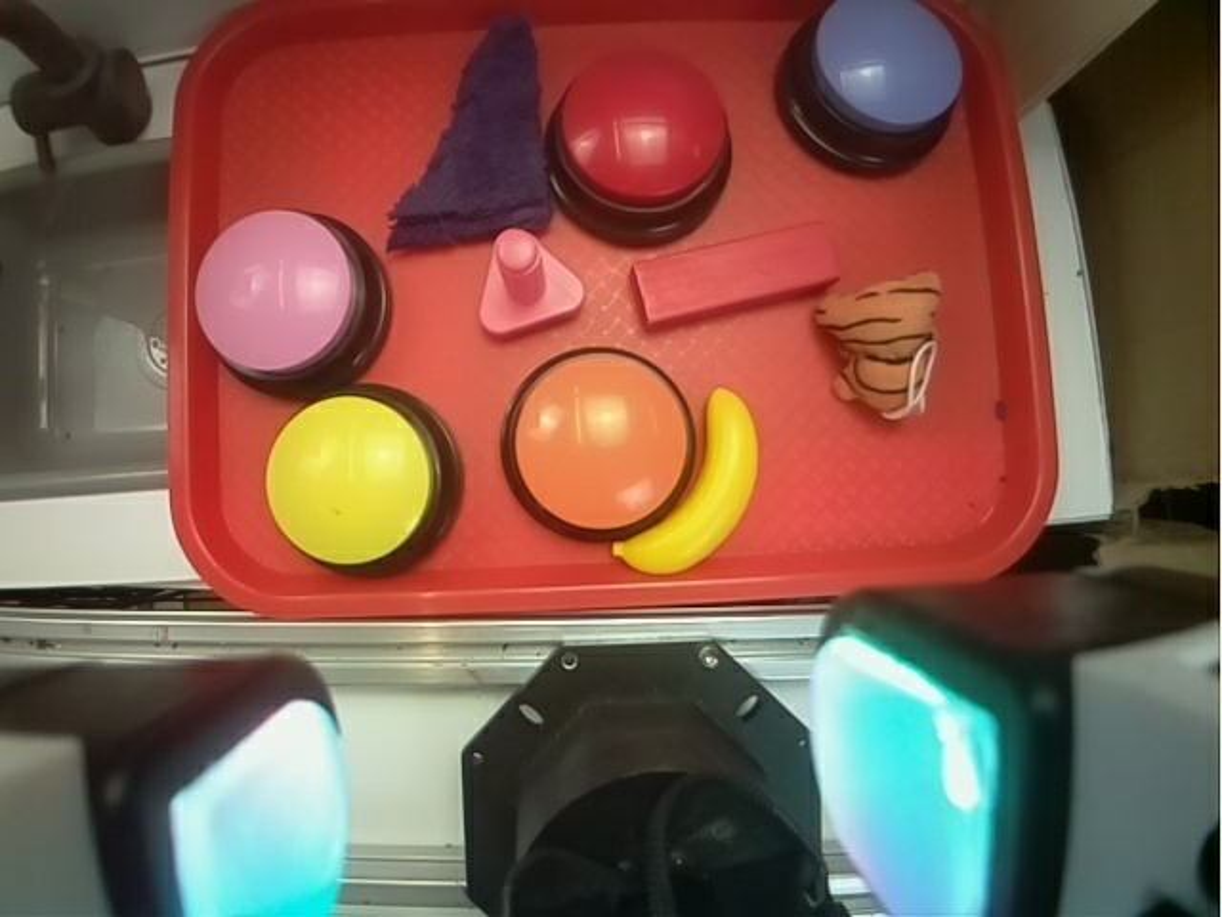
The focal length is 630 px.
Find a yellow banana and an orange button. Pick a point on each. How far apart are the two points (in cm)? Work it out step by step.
Yellow banana: pixel (701, 493), depth ~ 27.4 cm
Orange button: pixel (600, 442), depth ~ 26.1 cm
Gap in the image plane ~ 4.9 cm
Depth gap = 27.4 - 26.1 = 1.3 cm
Total distance = sqrt(gap in the image plane**2 + depth gap**2) = sqrt(4.9**2 + 1.3**2) = 5.1 cm
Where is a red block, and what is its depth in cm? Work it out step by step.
Pixel: (737, 276)
Edge pixels: (637, 297), (833, 254)
Span in the image = sqrt((833 - 637)**2 + (297 - 254)**2) = 201 px
True span ~ 9.3 cm
Depth = focal length * true span / span in the image = 630 * 9.3 / 201 = 29.1 cm
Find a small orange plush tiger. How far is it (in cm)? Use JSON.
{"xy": [883, 341], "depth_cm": 26.3}
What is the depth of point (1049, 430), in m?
0.28
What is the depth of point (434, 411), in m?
0.29
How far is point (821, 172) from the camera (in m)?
0.30
